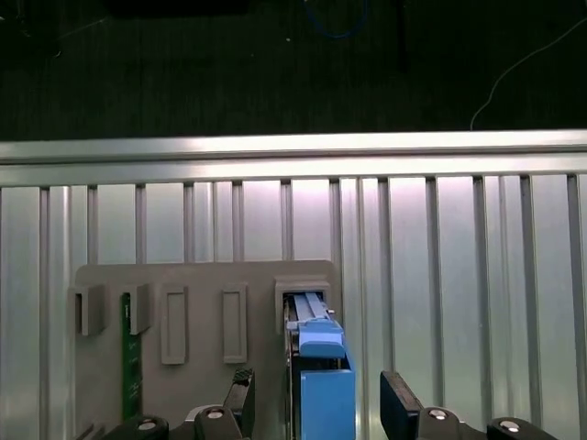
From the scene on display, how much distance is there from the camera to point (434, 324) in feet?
0.971

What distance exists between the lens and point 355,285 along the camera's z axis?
0.970 ft

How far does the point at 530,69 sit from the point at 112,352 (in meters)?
1.333

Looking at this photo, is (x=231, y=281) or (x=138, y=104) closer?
(x=231, y=281)

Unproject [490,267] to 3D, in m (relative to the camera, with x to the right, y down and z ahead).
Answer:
(0.162, 0.035, 0.298)

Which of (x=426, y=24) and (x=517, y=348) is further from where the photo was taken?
(x=426, y=24)

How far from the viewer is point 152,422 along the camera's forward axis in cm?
9.9

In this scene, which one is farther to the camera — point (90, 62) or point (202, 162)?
point (90, 62)

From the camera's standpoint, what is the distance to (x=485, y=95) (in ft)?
3.582

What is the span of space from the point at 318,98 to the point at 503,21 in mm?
640

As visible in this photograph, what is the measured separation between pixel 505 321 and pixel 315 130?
0.861m

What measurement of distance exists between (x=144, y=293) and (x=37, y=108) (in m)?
1.105

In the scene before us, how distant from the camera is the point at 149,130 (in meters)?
1.062

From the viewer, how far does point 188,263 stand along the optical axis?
0.944ft

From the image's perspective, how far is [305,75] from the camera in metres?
1.081

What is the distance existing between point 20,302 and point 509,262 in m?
0.401

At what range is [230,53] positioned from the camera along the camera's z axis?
108.0 centimetres

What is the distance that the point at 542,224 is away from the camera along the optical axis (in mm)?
299

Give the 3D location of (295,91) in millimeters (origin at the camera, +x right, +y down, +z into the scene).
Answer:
(6, -397, 1077)

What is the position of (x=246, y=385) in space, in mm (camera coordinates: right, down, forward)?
(-16, 56, 125)

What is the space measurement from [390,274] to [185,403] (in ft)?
0.630
